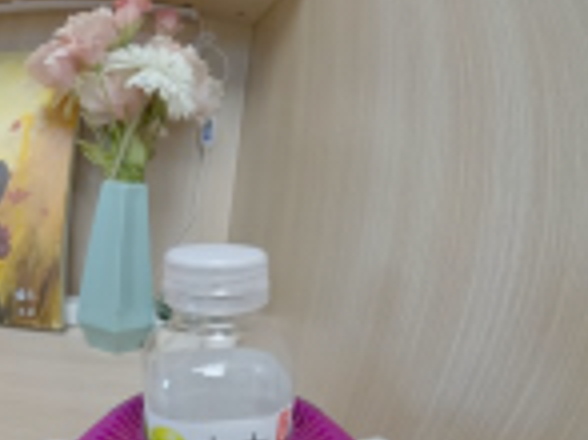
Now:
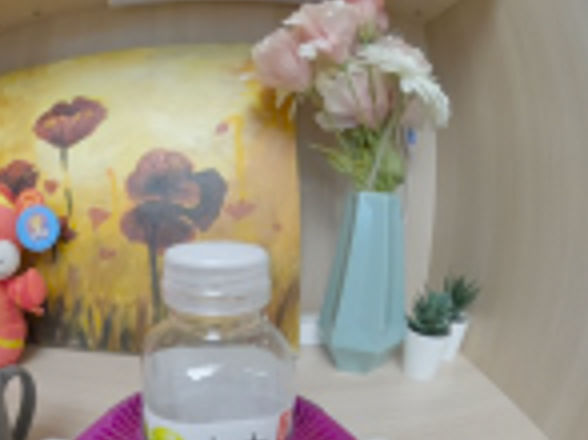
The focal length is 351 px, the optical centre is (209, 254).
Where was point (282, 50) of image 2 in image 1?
[47, 55]
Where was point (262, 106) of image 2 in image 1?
[51, 105]
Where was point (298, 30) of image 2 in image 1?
[62, 36]
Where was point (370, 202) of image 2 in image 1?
[112, 189]
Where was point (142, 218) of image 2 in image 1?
out of view
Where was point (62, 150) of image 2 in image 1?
out of view
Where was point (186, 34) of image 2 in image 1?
[17, 41]
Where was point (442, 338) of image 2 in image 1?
hidden
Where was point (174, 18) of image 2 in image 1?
[13, 26]
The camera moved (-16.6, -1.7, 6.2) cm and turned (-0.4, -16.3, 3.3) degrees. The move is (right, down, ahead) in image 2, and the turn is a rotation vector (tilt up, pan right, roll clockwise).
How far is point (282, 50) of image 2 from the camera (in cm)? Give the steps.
Match in image 1: (47, 55)
Lens distortion: too large to triangulate
Depth ≈ 28.7 cm
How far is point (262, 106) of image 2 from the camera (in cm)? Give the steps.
Match in image 1: (51, 105)
Lens distortion: too large to triangulate
Depth ≈ 39.7 cm
